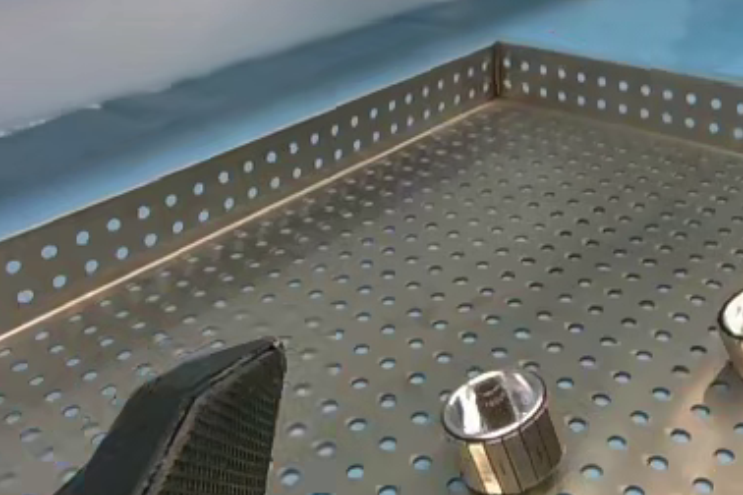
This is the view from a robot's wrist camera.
In reality, the round ridged roller near (498, 427) is 3.2 cm wide.
